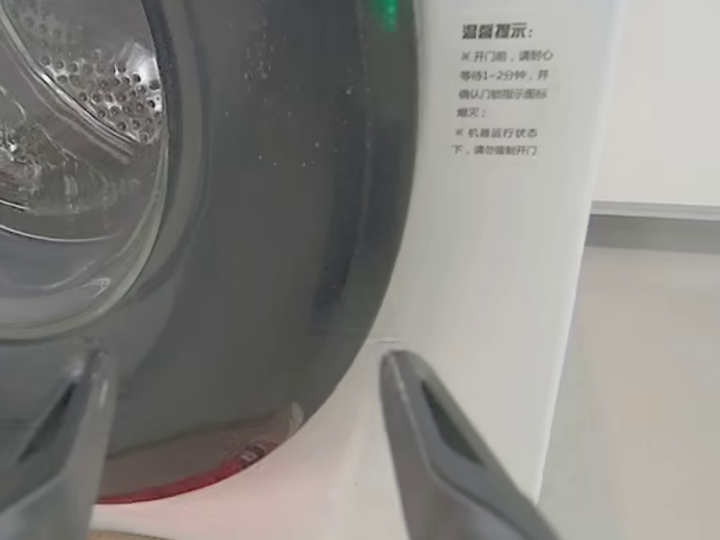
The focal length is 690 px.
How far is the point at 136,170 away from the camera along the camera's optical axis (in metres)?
0.312

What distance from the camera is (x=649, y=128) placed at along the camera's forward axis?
2.651 ft

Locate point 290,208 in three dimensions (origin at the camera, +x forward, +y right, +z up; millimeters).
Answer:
(212, -22, 19)

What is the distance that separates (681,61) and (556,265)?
601 mm

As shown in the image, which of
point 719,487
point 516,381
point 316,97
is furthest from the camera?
point 719,487

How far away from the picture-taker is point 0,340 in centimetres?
32.4

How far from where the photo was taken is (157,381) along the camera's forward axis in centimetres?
27.5

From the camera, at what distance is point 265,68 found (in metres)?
0.190

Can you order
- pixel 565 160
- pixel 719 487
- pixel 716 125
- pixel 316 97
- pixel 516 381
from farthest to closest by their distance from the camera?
1. pixel 716 125
2. pixel 719 487
3. pixel 516 381
4. pixel 565 160
5. pixel 316 97

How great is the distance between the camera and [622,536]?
0.570m

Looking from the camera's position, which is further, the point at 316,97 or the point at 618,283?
the point at 618,283

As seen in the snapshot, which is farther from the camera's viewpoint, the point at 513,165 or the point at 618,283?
the point at 618,283

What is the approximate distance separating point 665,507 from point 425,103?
0.494m

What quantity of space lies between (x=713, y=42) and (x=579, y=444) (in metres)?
0.414

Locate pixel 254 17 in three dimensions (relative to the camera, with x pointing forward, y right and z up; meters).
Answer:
(0.184, -0.029, 0.068)

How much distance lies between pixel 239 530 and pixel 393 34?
29.9 cm

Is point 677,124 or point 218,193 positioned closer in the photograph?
point 218,193

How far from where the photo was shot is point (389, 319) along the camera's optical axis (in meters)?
0.275

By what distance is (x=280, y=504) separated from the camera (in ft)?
1.175

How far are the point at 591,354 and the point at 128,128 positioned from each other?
0.577 metres

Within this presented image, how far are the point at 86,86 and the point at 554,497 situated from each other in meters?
0.495

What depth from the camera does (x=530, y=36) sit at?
210 millimetres

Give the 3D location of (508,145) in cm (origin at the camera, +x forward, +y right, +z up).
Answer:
(22.9, 4.4, 3.9)
